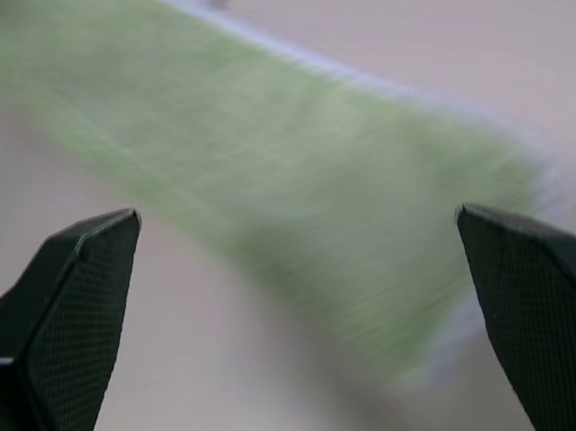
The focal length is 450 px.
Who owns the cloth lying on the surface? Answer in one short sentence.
I can't tell who owns it from the photo.

Need to know the nearer one: the surface at (416, 112) or the surface at (149, 94).
surface at (416, 112)

In this picture, how far from the camera is the surface at (483, 121)? (in cm)
18.1

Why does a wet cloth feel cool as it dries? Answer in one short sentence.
Evaporating water carries heat away from the cloth.

Given the surface at (276, 170) and the surface at (563, 286), return the one closer to the camera.
surface at (563, 286)

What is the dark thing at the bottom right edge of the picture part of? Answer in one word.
Gripper

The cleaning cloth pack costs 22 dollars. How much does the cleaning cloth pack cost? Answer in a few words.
22 dollars

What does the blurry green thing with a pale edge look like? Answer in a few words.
A cloth or towel

Please report the distance between the lens and the towel seen at (275, 148). (in cm)
19.5

